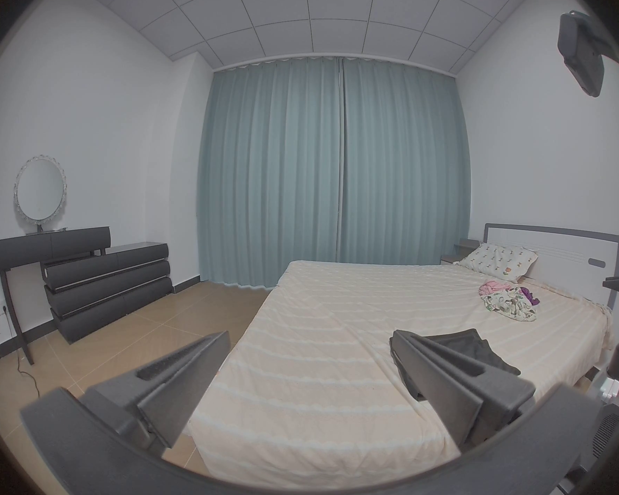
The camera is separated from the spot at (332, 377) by 371 mm.
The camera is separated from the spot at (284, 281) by 1034 mm.
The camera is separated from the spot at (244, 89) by 1715 mm.
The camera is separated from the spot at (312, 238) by 1924 mm.
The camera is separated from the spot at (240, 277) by 2070 mm.
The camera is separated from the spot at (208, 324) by 1195 mm.
